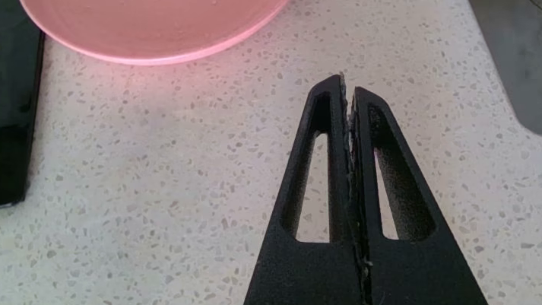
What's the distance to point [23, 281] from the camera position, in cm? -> about 27.2 centimetres
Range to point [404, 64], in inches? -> about 11.8 inches
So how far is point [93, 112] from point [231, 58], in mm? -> about 92 millimetres
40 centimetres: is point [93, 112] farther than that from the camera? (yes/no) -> no
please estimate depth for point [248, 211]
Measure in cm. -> about 27.7 centimetres
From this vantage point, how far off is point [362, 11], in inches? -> about 12.6 inches
